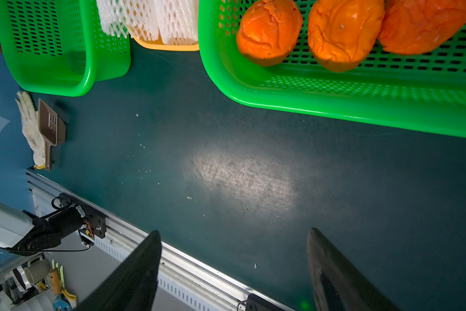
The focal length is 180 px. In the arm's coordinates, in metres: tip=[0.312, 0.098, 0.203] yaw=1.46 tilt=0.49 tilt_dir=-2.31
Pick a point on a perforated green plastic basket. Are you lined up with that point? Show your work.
Perforated green plastic basket: at (429, 91)
Going straight down, the gripper lands at: (283, 152)
Error right in the picture ≈ 0.133 m
Error up in the picture ≈ 0.077 m
Picture right, in the arm's axes = (cos(yaw), sin(yaw)) = (cos(1.46), sin(1.46)) = (0.111, 0.994)
Picture up, in the arm's axes = (-sin(yaw), cos(yaw)) = (-0.994, 0.111)
Move = error right * picture right + error up * picture up = 0.133 * (0.111, 0.994) + 0.077 * (-0.994, 0.111) = (-0.062, 0.141) m
Target = tip + move = (0.312, 0.098) + (-0.062, 0.141) = (0.250, 0.239) m
Distance to move = sqrt((-0.062)^2 + 0.141^2) = 0.154 m
Lined up (within 0.02 m)? 0.154 >= 0.02, so no
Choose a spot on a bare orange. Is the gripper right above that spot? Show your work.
Bare orange: at (427, 10)
Going straight down, the gripper lands at: (283, 152)
Error right in the picture ≈ 0.113 m
Error up in the picture ≈ 0.135 m
Picture right, in the arm's axes = (cos(yaw), sin(yaw)) = (cos(1.46), sin(1.46)) = (0.111, 0.994)
Picture up, in the arm's axes = (-sin(yaw), cos(yaw)) = (-0.994, 0.111)
Move = error right * picture right + error up * picture up = 0.113 * (0.111, 0.994) + 0.135 * (-0.994, 0.111) = (-0.122, 0.127) m
Target = tip + move = (0.312, 0.098) + (-0.122, 0.127) = (0.190, 0.225) m
Distance to move = sqrt((-0.122)^2 + 0.127^2) = 0.176 m
Lined up (within 0.02 m)? 0.176 >= 0.02, so no
